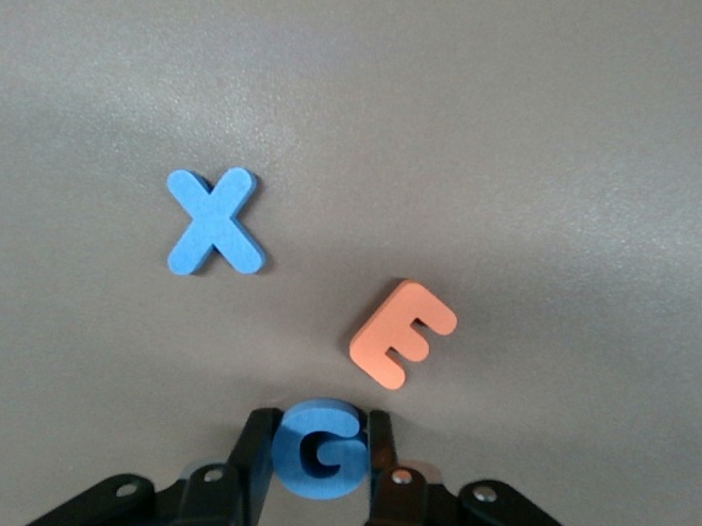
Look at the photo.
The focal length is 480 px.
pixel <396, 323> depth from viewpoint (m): 0.145
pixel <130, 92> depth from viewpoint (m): 0.146
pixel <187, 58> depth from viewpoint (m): 0.145
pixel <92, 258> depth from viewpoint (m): 0.153
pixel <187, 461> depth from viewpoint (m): 0.160
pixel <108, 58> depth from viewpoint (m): 0.145
